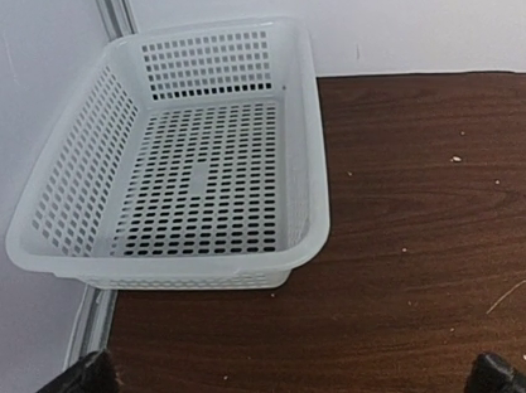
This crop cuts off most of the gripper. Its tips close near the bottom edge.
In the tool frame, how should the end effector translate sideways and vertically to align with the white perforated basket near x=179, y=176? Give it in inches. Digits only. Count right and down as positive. -4.9, 4.7
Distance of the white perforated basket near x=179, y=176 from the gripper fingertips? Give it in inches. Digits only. 15.6
